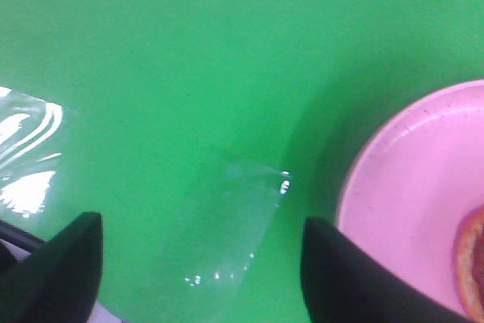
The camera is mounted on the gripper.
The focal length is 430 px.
With respect to the gripper tips, the lateral displacement of the pink plate at (415, 202) is one hundred thirty-six millimetres right.
For the TCP to aim directly at the burger at (473, 264), the required in-plane correction is one hundred seventy-five millimetres right and one hundred nine millimetres down.
The burger at (473, 264) is at a depth of two hundred eighty-four millimetres.
